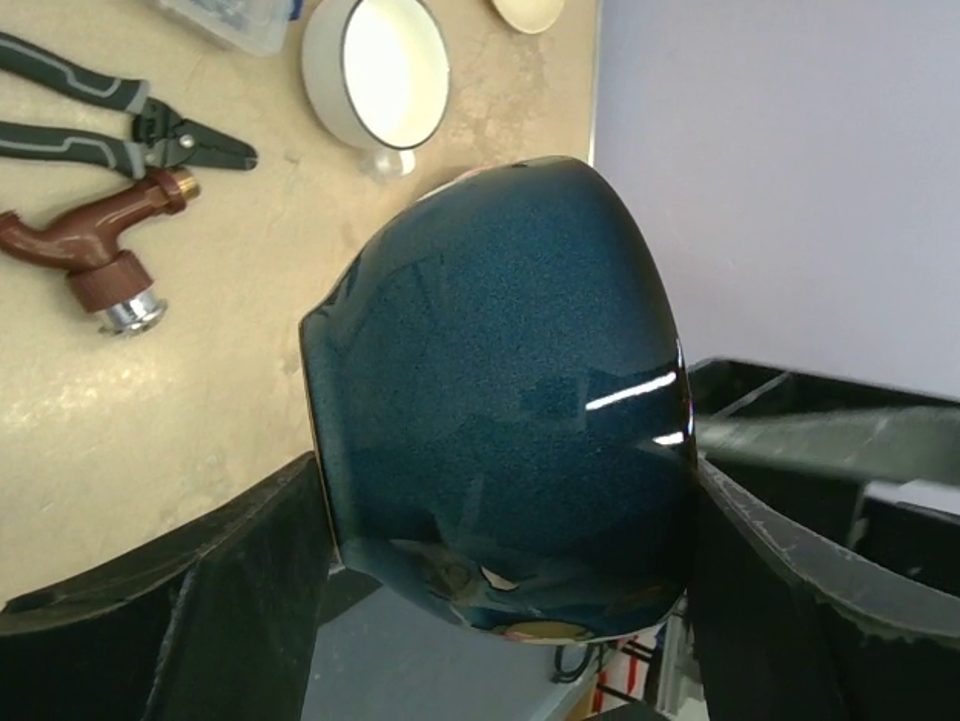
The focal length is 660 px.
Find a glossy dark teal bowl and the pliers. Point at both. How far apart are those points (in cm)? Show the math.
Glossy dark teal bowl: at (496, 383), depth ≈ 11.7 cm
Pliers: at (171, 140), depth ≈ 38.9 cm
Gap across the image ≈ 25.0 cm
Depth gap = 38.9 - 11.7 = 27.2 cm
Straight-line distance = √(gap across the image² + depth gap²) = √(25.0² + 27.2²) = 36.9 cm
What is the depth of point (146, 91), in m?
0.372
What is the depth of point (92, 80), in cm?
34.8
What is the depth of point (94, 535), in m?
0.406
